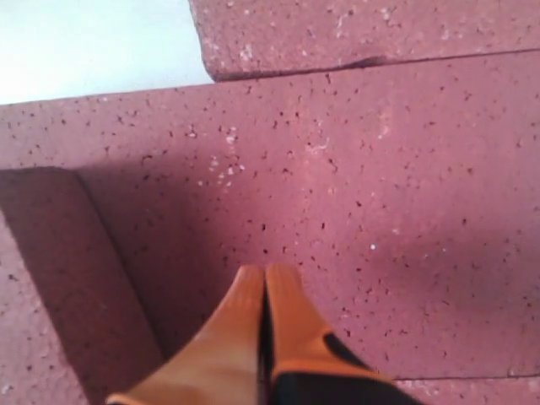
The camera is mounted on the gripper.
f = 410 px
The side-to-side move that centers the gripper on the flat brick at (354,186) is 1.3in to the right.
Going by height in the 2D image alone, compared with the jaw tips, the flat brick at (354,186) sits higher.
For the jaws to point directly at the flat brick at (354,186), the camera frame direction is up.
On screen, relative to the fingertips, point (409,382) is lower.
